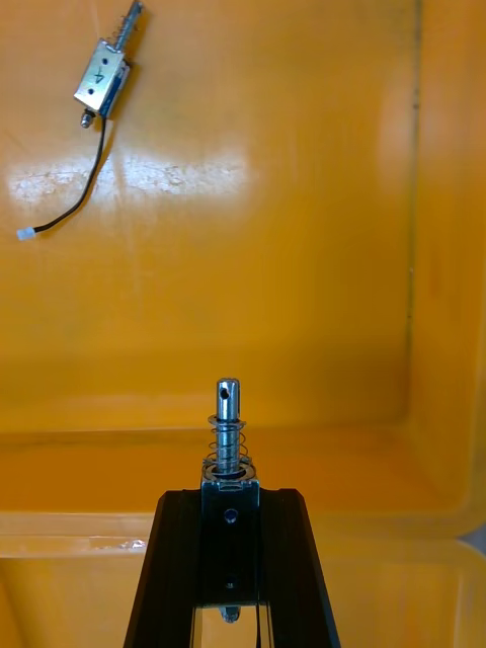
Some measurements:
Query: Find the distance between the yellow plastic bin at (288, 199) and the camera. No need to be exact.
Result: 21 centimeters.
